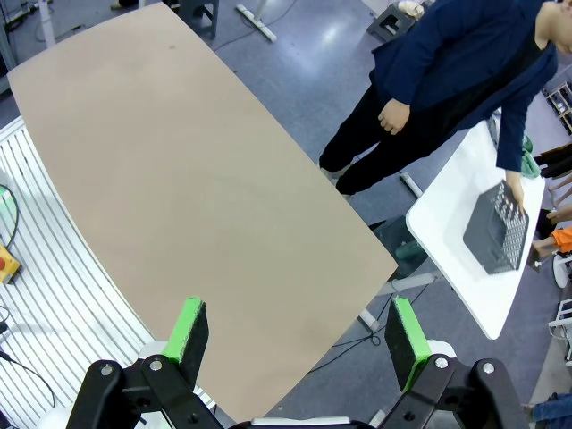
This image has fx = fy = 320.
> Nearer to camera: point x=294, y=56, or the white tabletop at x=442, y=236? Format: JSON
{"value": "white tabletop at x=442, y=236"}
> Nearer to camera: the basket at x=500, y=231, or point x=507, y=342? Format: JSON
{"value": "basket at x=500, y=231"}
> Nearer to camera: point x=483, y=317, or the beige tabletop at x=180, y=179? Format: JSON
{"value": "beige tabletop at x=180, y=179"}
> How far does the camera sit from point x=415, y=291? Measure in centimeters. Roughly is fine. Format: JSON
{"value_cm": 199}
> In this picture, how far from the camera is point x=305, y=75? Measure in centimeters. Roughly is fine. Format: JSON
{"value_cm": 224}
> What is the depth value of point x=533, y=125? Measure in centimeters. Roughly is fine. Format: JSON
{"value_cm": 365}
